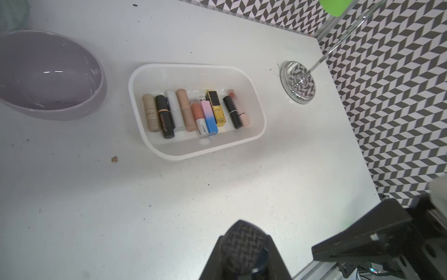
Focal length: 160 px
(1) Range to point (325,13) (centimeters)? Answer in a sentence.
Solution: Point (325,13) sits 63.5 centimeters from the camera.
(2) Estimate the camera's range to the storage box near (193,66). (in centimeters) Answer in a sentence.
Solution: The camera is separated from the storage box near (193,66) by 31.9 centimeters.
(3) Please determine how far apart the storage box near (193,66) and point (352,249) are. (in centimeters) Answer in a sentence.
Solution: The vector from the storage box near (193,66) to point (352,249) has a length of 35.9 centimeters.
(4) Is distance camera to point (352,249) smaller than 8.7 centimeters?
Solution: no
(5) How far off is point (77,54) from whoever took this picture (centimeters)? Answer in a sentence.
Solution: The estimated depth of point (77,54) from the camera is 25.1 centimeters.
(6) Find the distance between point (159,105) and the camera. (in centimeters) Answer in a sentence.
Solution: Point (159,105) has a depth from the camera of 31.8 centimeters.
